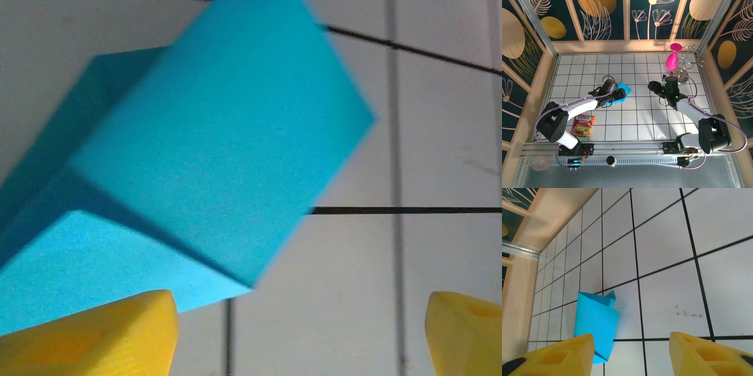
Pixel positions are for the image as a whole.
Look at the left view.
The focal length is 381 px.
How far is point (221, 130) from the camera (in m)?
0.145
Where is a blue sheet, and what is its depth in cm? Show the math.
Pixel: (221, 159)
Opposite edges: (84, 71), (229, 297)
Apparent size = √((229 − 84)² + (297 − 71)²) = 269 px
Physical size ≈ 11.2 cm
Depth = focal length × physical size / apparent size = 381 × 11.2 / 269 = 15.9 cm
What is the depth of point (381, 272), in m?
0.210
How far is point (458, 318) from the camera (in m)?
0.077
